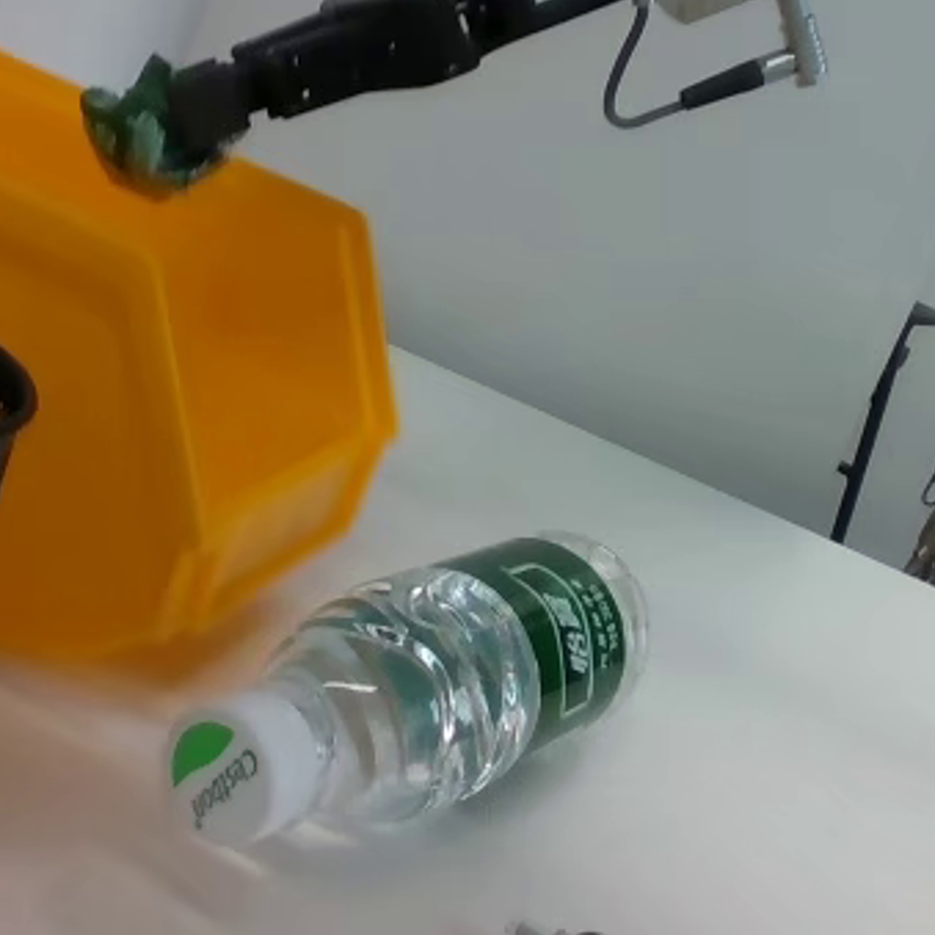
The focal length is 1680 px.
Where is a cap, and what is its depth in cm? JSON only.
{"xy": [241, 759], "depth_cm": 36.2}
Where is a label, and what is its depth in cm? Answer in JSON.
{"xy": [550, 586], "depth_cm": 45.7}
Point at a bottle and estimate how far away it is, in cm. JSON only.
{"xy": [445, 671], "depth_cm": 40.7}
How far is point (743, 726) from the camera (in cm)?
56.7
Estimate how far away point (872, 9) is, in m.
0.798
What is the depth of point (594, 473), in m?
0.766
